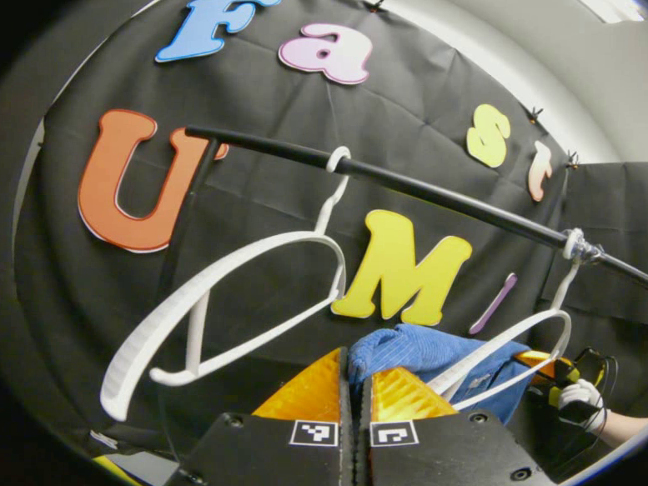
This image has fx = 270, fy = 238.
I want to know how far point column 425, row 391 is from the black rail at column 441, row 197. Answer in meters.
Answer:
0.152 meters.
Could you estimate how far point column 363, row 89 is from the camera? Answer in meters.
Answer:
0.496 meters.
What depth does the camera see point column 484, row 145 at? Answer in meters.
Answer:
0.615 meters.
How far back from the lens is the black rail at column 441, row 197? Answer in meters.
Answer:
0.183 meters.
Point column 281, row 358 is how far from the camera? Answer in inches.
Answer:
21.2 inches.
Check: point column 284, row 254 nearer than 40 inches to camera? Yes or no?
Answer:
Yes.
